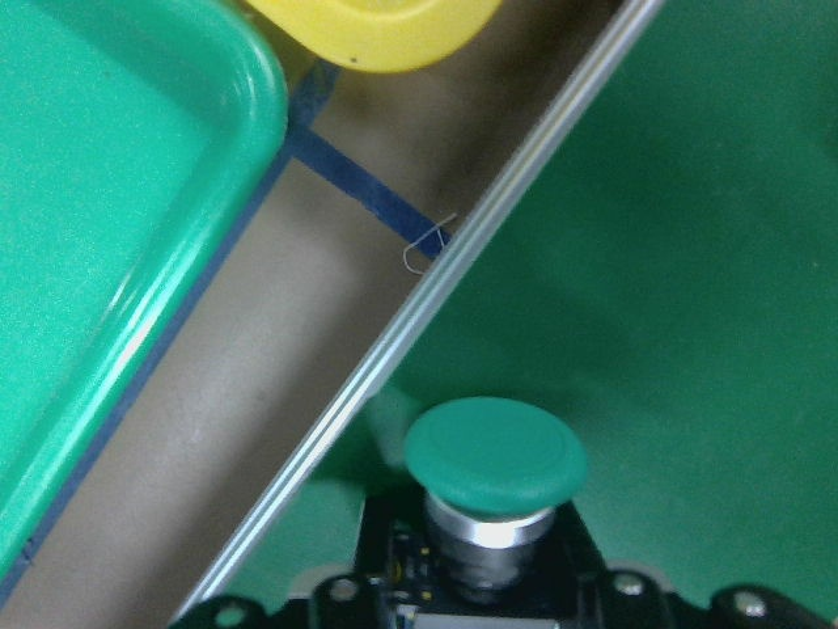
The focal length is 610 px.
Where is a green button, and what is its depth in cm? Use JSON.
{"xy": [490, 455], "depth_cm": 13.3}
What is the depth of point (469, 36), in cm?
16.3
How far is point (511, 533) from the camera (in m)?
0.127
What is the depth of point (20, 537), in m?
0.197
